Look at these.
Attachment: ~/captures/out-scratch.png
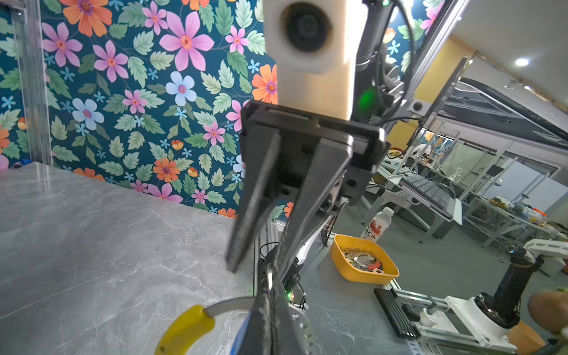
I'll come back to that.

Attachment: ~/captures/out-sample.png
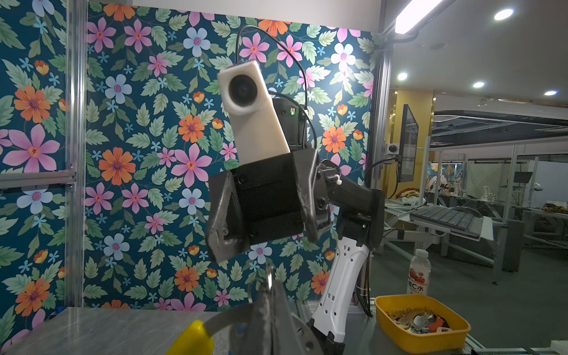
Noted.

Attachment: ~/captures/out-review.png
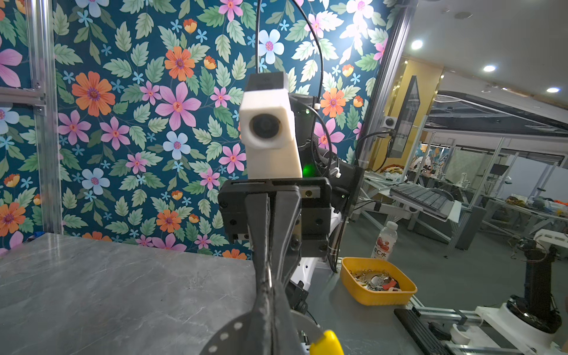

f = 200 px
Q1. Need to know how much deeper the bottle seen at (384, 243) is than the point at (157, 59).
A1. 23.7 cm

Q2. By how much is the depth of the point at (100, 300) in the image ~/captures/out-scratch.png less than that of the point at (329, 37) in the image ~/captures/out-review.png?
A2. 24.4 cm

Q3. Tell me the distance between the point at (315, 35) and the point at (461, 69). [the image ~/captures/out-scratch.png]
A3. 61.1 cm

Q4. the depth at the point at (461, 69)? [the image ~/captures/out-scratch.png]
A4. 47.3 cm

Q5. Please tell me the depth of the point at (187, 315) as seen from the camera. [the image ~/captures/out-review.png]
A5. 49.6 cm

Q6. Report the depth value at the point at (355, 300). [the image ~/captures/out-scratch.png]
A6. 62.8 cm

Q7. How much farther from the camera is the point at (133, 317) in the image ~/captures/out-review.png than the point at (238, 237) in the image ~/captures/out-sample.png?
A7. 29.6 cm

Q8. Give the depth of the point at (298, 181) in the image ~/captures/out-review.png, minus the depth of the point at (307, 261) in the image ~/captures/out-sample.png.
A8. -56.2 cm

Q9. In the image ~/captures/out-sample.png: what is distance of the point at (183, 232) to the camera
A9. 71.2 cm

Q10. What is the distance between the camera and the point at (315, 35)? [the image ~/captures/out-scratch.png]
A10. 8.4 cm

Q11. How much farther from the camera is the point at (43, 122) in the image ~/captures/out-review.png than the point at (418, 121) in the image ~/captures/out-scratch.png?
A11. 10.1 cm

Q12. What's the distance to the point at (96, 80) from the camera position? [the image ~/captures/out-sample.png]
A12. 66.3 cm

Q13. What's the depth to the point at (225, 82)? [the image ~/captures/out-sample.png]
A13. 16.0 cm

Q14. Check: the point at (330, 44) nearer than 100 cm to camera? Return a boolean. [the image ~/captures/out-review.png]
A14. true

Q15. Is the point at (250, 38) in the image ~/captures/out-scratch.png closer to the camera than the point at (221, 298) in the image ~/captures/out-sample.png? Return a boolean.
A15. true

